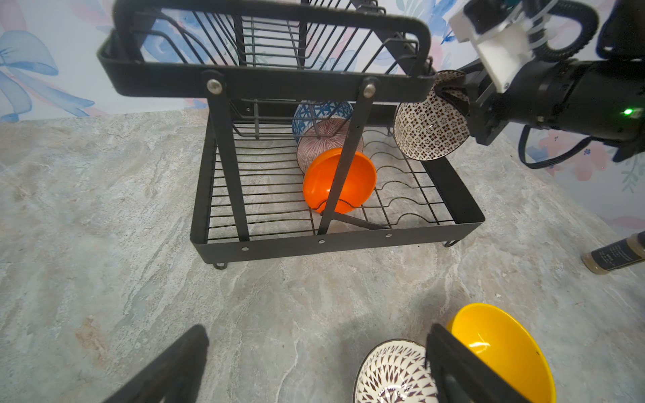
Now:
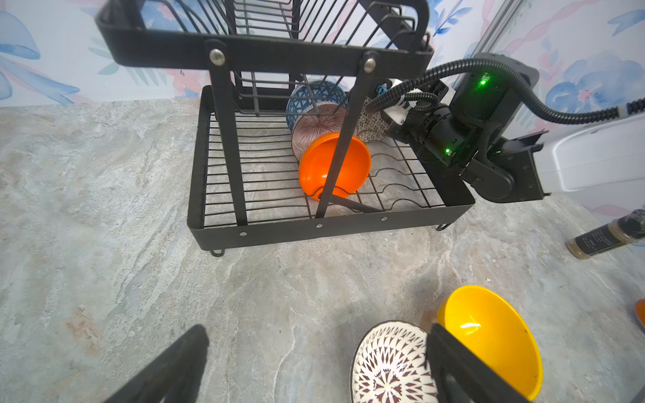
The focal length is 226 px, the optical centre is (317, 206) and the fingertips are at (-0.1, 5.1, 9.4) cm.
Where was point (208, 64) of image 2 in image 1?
[206, 93]
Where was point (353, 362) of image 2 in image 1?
[357, 381]
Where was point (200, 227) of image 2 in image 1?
[203, 241]
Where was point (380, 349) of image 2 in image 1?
[384, 368]
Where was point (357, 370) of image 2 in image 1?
[360, 389]
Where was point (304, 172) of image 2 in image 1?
[308, 186]
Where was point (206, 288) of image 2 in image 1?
[210, 301]
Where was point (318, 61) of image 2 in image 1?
[317, 87]
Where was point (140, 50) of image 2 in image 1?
[140, 81]
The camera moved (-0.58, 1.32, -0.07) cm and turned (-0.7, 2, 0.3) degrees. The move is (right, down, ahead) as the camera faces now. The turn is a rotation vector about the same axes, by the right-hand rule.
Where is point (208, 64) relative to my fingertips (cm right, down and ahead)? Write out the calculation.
Match in image 1: (206, 93)
Lens distortion: small
Without the rotation = (206, 93) rotated by (0.7, -2, -0.3) degrees = (195, 88)
Disparity in y = 88 − 64 = 24 px
Pixels from centre = 88 − 206 = -118 px
Depth = (focal length × move down − pixels from centre × move ahead) ÷ disparity = (226 × 1.32 − (-118) × (-0.07)) ÷ 24 = (298.32 − 8.26) ÷ 24 = 290.06 ÷ 24 = 12.1 cm
Right of the camera ≈ -5.8 cm
Down from the camera ≈ -7.1 cm
From the fingertips = (right, down, depth) − fingertips = (-5.8, -7.1, 12.1) − (-0.1, 5.1, 9.4) = (-5.7, -12.2, 2.7) cm
Would closing now pinch that exact spot? no
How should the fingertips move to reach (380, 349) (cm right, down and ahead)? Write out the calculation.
Match in image 1: (384, 368)
Lens distortion: small, but non-square pixels can throw off triangulation
Estimated depth ≈ 26.6 cm
Right of the camera ≈ 7.5 cm
Down from the camera ≈ 15.8 cm
From the fingertips = (right, down, depth) − fingertips = (7.5, 15.8, 26.6) − (-0.1, 5.1, 9.4) = (7.6, 10.7, 17.2) cm
Would closing now pinch that exact spot? no
